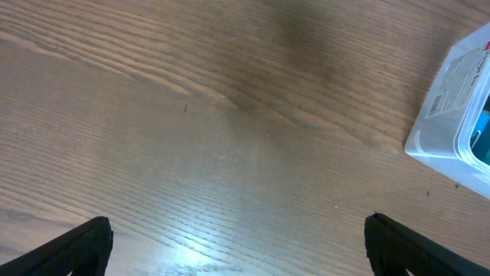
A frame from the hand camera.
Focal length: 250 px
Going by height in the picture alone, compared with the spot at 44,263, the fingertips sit higher.
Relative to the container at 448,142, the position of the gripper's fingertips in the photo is lower.
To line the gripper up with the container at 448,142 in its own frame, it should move 0.194 m to the right and 0.034 m down.
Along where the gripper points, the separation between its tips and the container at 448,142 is 0.140 m.
